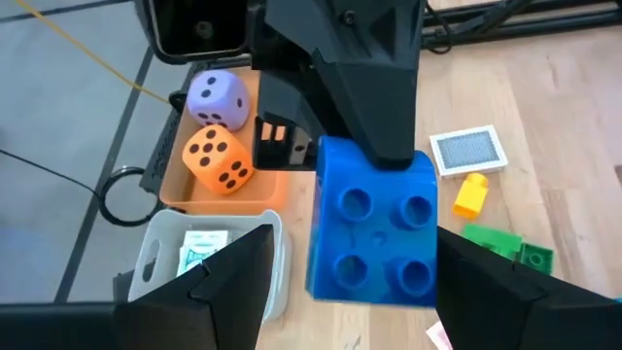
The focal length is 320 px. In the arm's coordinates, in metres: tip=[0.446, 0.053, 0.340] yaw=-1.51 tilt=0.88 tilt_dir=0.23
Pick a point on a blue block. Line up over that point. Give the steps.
Blue block: at (374, 224)
Spot straight below the gripper: (342, 233)
Gap right in the image ≈ 0.012 m
Gap up in the image ≈ -0.007 m (measured in the arm's xy plane; from this camera angle, the point appears above the landing spot)
Image right, in the arm's axes = (cos(yaw), sin(yaw)) = (cos(-1.51), sin(-1.51)) = (0.061, -0.998)
Image up, in the arm's axes = (-sin(yaw), cos(yaw)) = (0.998, 0.061)
Move = gap right * image right + gap up * image up = 0.012 * (0.061, -0.998) + (-0.007) * (0.998, 0.061) = (-0.006, -0.012) m
Target = tip + move = (0.446, 0.053) + (-0.006, -0.012) = (0.440, 0.041) m
Length of the move = sqrt((-0.006)^2 + (-0.012)^2) = 0.013 m
Lined up before moving (within 0.02 m)? 0.013 < 0.02, so yes
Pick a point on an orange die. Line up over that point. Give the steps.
Orange die: at (219, 159)
Spot straight below the gripper: (342, 233)
Gap right in the image ≈ -0.200 m
Gap up in the image ≈ 0.208 m
Image right, in the arm's axes = (cos(yaw), sin(yaw)) = (cos(-1.51), sin(-1.51)) = (0.061, -0.998)
Image up, in the arm's axes = (-sin(yaw), cos(yaw)) = (0.998, 0.061)
Move = gap right * image right + gap up * image up = -0.200 * (0.061, -0.998) + 0.208 * (0.998, 0.061) = (0.195, 0.212) m
Target = tip + move = (0.446, 0.053) + (0.195, 0.212) = (0.641, 0.265) m
Length of the move = sqrt(0.195^2 + 0.212^2) = 0.288 m
Lined up before moving (within 0.02 m)? 0.288 >= 0.02, so no
